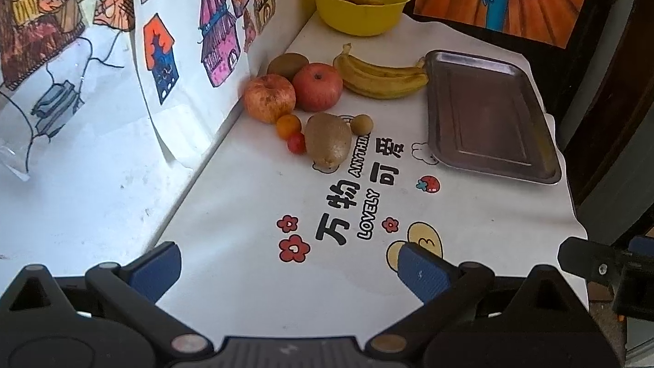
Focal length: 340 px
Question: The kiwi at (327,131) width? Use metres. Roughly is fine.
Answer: Best guess: 0.05 m.

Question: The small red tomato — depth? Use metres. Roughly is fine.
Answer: Somewhere near 0.41 m.

